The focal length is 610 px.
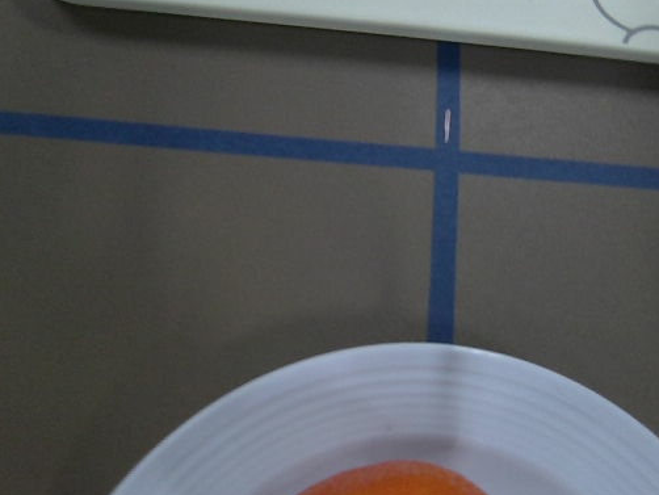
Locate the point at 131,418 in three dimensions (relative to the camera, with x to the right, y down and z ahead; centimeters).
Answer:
(-7.0, 6.0, 21.5)

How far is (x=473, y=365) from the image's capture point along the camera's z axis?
18.9 centimetres

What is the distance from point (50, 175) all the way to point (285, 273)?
100 mm

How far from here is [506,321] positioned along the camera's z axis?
0.230 meters

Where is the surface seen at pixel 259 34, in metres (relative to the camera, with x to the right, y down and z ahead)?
(-0.030, -0.090, 0.263)

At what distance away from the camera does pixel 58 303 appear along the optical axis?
0.228 meters

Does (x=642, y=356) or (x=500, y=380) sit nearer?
(x=500, y=380)

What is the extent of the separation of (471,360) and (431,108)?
114 millimetres

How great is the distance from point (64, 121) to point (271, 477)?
162 millimetres

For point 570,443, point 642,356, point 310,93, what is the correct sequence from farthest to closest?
point 310,93, point 642,356, point 570,443

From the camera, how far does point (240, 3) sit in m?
0.256

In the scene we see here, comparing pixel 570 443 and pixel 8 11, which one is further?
pixel 8 11

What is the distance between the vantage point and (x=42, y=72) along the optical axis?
0.837 ft

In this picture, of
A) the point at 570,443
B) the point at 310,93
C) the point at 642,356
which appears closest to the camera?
the point at 570,443

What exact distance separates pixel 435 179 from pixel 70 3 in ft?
0.558

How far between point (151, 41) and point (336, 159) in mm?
93

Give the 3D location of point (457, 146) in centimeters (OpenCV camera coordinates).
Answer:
(5.2, -4.1, 25.1)

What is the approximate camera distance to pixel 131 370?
22.0cm

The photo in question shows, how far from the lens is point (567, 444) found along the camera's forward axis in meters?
0.186

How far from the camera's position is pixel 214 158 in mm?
246

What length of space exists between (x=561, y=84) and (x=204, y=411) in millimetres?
197

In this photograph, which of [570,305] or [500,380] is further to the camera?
[570,305]

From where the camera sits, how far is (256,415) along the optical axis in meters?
0.183
